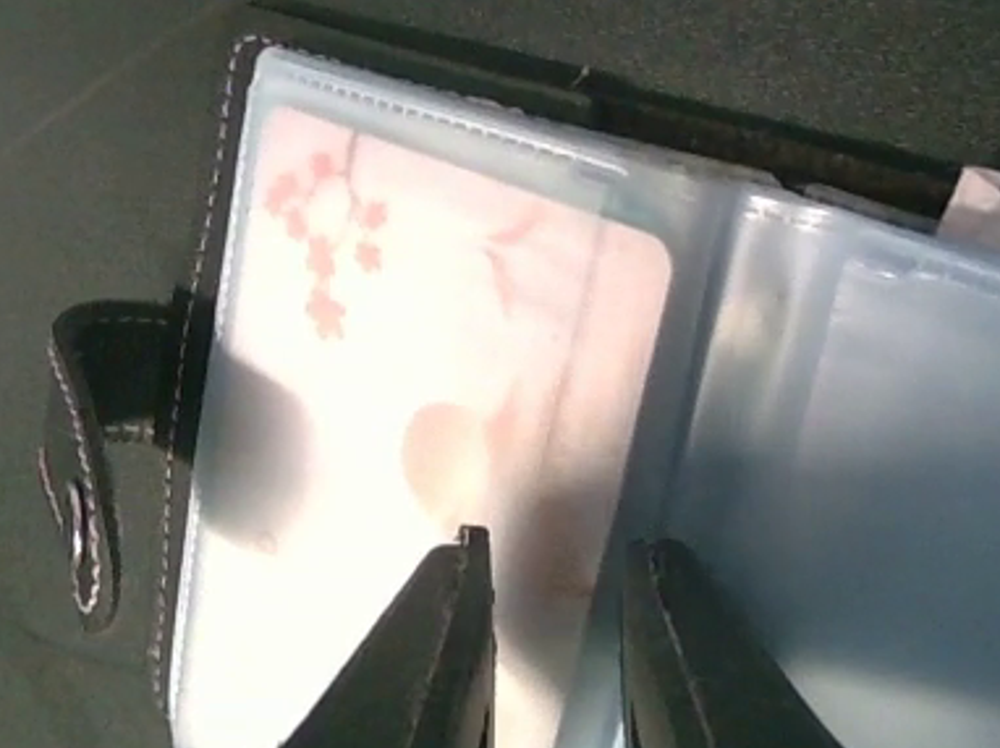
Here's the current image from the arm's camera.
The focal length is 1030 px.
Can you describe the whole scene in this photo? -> A dark card holder with pale stitching lies open on a dark surface, with clear plastic sleeves inside. The left sleeve holds a pale card with pink blossoms, partly washed out by bright light. Two dark gripper fingers reach in from the bottom edge.
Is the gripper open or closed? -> Open
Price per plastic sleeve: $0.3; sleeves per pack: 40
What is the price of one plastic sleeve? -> One plastic sleeve costs $0.3.
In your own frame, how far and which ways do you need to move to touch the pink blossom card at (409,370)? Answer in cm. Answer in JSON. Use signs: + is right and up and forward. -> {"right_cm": -1.5, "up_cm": 1.4, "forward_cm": 1.7}
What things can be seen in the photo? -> Card holder, clear sleeves, blossom card, strap, gripper fingers
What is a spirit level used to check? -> A spirit level is used to check whether a surface is perfectly horizontal or vertical.
